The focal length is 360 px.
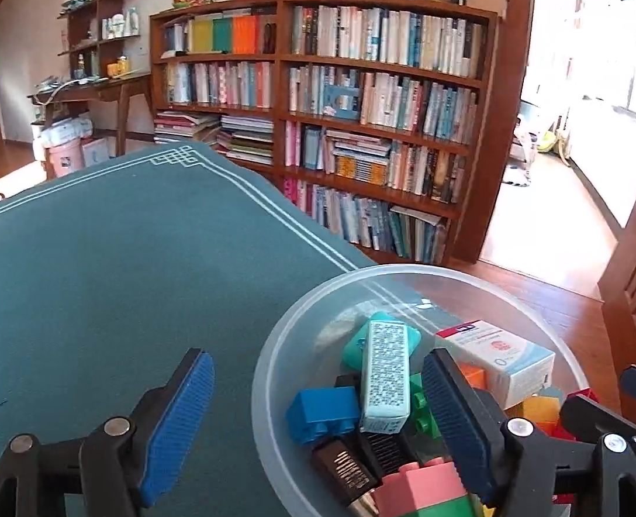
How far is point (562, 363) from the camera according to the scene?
0.209 metres

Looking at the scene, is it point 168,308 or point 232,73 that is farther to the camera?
point 232,73

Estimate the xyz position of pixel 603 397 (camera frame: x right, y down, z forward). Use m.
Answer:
(1.091, 0.529, 0.971)

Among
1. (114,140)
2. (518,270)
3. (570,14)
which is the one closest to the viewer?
(518,270)

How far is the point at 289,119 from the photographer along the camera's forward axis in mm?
1421

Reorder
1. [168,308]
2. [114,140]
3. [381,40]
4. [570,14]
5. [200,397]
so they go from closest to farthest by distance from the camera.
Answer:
[200,397], [168,308], [381,40], [114,140], [570,14]

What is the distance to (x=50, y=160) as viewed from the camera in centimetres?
205.1

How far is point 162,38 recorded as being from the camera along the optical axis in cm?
149.0

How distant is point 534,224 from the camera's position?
209.3 cm

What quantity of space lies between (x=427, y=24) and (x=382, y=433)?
4.260ft

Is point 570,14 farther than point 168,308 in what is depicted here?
Yes

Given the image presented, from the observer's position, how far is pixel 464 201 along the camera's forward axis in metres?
1.285

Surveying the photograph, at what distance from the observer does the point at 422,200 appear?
1.358m

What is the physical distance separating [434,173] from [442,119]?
218 mm

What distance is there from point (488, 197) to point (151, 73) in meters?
1.769

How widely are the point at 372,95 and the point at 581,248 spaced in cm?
173.8

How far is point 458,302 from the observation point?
270 mm

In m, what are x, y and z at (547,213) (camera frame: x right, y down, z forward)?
(1.709, -0.339, 2.273)

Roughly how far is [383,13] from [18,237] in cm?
129.3

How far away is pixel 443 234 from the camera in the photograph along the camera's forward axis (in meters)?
1.404

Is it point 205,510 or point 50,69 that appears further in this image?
point 50,69

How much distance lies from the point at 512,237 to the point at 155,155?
6.577ft

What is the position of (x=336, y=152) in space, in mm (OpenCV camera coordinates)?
(79, -439, 1444)
